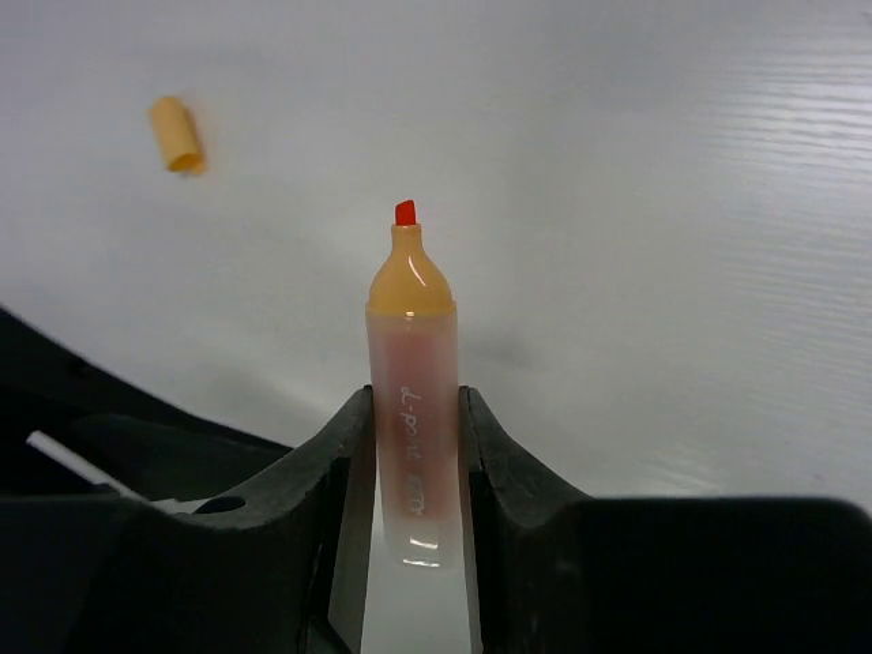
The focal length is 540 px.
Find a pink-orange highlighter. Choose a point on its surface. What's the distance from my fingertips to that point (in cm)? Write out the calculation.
Where the fingertips would meet: pixel (419, 400), depth ~ 14.9 cm
Pink-orange highlighter: pixel (410, 307), depth ~ 13.2 cm
Forward = object depth - fingertip depth = 13.2 - 14.9 = -1.7 cm
Right of the fingertips ~ -0.2 cm
Down from the fingertips ~ -2.5 cm
Distance = sqrt(forward**2 + right**2 + down**2) = sqrt((-1.7)**2 + (-0.2)**2 + (-2.5)**2) = 3.0 cm
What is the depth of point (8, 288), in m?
0.418
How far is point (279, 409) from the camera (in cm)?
30.2
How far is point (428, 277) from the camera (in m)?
0.133
